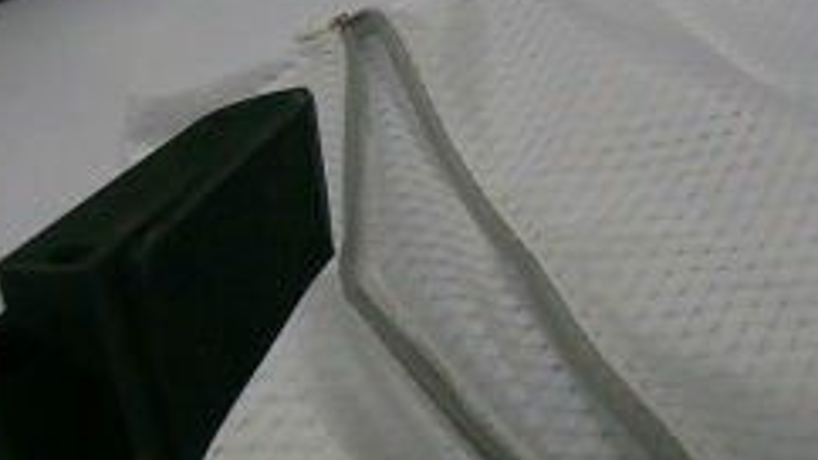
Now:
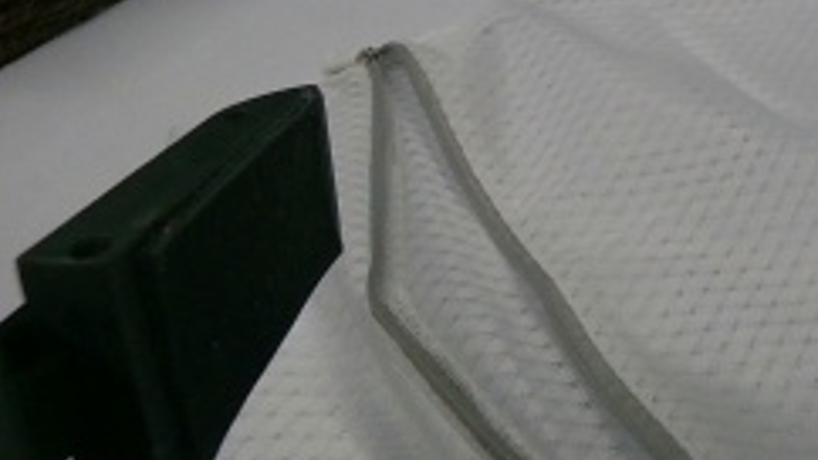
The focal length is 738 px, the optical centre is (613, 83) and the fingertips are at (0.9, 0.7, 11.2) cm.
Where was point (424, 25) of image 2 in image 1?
out of view
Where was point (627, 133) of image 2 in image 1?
[614, 106]
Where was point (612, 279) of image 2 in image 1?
[598, 258]
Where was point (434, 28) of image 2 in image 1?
out of view
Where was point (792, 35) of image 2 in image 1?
[784, 7]
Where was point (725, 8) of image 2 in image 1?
out of view
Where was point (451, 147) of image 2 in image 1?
[429, 119]
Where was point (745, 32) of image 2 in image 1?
[735, 3]
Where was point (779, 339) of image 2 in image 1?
[772, 321]
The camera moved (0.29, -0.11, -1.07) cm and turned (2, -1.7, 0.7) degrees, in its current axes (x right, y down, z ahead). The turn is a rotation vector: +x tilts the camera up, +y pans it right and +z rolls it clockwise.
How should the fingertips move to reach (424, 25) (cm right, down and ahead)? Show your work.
Match in image 1: out of view, so can't triangulate
Depth ≈ 31.7 cm
Right of the camera = (x − centre x) × depth / focal length = (424 − 613) × 31.7 / 738 = -8.1 cm
Down from the camera = (y − centre y) × depth / focal length = (25 − 83) × 31.7 / 738 = -2.5 cm
Offset = (right, down, depth) − fingertips = (-8.1, -2.5, 31.7) − (0.9, 0.7, 11.2) = (-9.0, -3.2, 20.5) cm
Between the fingers? no
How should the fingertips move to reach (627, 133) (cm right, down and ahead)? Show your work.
Match in image 1: (614, 106)
Lens distortion: small
Without the rotation = (614, 106) rotated by (-2, 1.7, -0.7) degrees = (636, 132)
Shift in x = 636 − 627 = 9 px, too small to triangulate
Depth ≈ 25.0 cm
Right of the camera = (x − centre x) × depth / focal length = (627 − 613) × 25.0 / 738 = 0.5 cm
Down from the camera = (y − centre y) × depth / focal length = (133 − 83) × 25.0 / 738 = 1.7 cm
Offset = (right, down, depth) − fingertips = (0.5, 1.7, 25.0) − (0.9, 0.7, 11.2) = (-0.4, 1.0, 13.8) cm
Between the fingers? no
